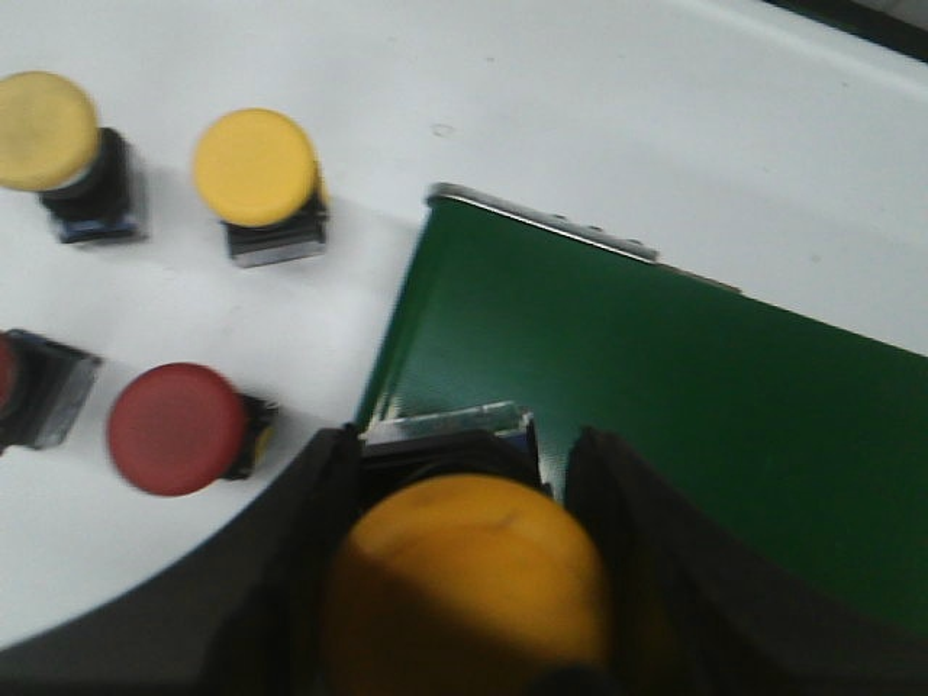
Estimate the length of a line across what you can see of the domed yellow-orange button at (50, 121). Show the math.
Actual size ~ 3.6 cm
Endpoints: (50, 73), (50, 187)
Size in the image = 187 - 73 = 114 px
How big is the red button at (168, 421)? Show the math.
Actual size ~ 3.7 cm
Endpoints: (130, 383), (221, 474)
Size in the image = sqrt((221 - 130)**2 + (474 - 383)**2) = 129 px
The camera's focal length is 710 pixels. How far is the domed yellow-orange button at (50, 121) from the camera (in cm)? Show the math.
Depth = focal length * actual size / size in the image = 710 * 3.6 / 114 = 22.4 cm
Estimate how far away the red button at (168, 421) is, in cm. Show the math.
Depth = focal length * actual size / size in the image = 710 * 3.7 / 129 = 20.4 cm
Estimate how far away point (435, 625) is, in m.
0.09
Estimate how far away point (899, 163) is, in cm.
34.3
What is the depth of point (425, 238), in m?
0.24
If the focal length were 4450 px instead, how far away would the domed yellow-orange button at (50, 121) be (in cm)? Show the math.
Depth = focal length * actual size / size in the image = 4450 * 3.6 / 114 = 140.5 cm
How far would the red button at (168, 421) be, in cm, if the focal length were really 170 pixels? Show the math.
Depth = focal length * actual size / size in the image = 170 * 3.7 / 129 = 4.9 cm
